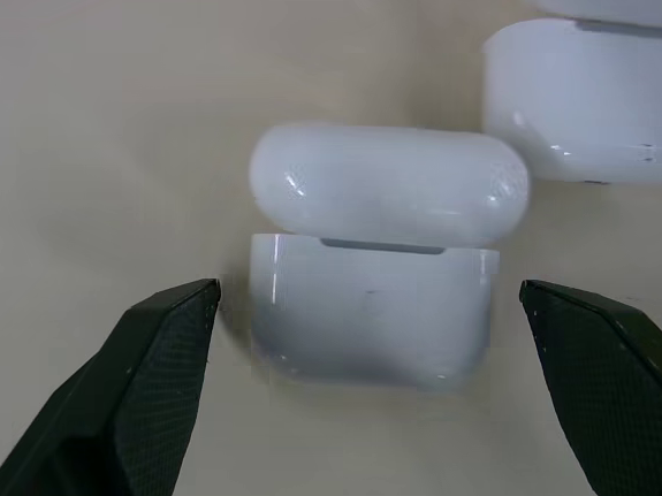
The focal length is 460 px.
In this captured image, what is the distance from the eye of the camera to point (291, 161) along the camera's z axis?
0.07m

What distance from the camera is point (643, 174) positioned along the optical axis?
8.5cm

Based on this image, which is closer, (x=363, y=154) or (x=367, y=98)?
(x=363, y=154)

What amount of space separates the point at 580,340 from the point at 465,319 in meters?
0.02

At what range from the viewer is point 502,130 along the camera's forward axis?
0.298 ft

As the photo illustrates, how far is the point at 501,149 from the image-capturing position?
0.250 feet

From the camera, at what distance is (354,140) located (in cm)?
7.5

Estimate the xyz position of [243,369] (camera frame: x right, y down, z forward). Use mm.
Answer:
(-18, 26, 95)

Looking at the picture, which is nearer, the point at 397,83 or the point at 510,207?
the point at 510,207

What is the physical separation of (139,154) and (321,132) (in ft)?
0.15

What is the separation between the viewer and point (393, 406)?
0.09 meters

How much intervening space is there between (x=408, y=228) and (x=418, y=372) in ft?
0.10

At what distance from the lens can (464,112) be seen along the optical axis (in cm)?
9.7

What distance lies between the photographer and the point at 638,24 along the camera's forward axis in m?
0.08

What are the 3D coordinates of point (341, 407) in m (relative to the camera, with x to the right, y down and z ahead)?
(0.002, 0.033, 0.093)

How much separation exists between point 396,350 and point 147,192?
0.206 ft

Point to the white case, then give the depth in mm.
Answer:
[372,257], 85 mm
